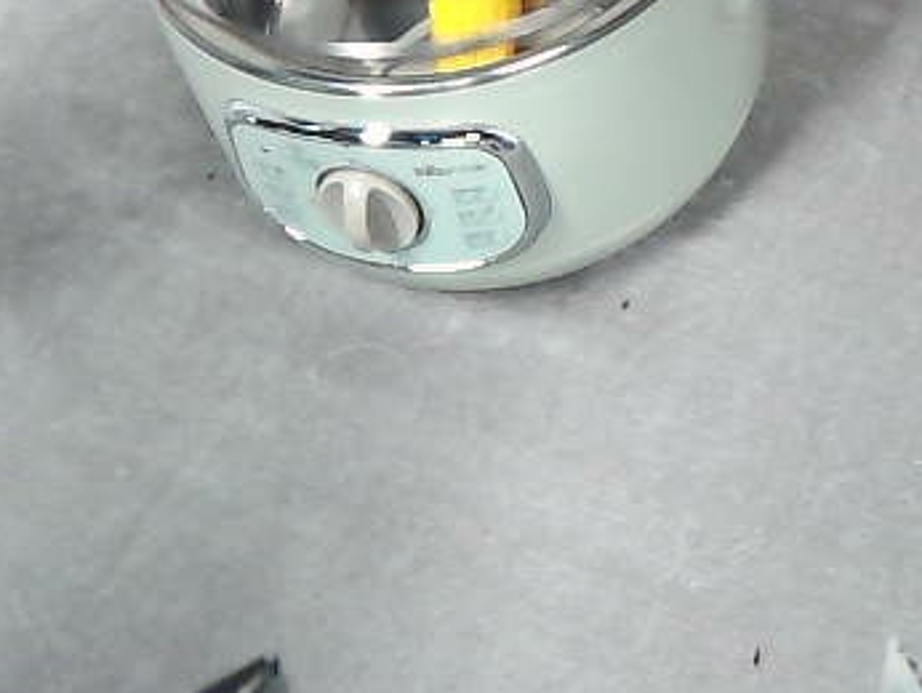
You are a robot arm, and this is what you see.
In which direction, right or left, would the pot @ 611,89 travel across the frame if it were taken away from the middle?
right
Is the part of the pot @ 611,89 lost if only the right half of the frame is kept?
no
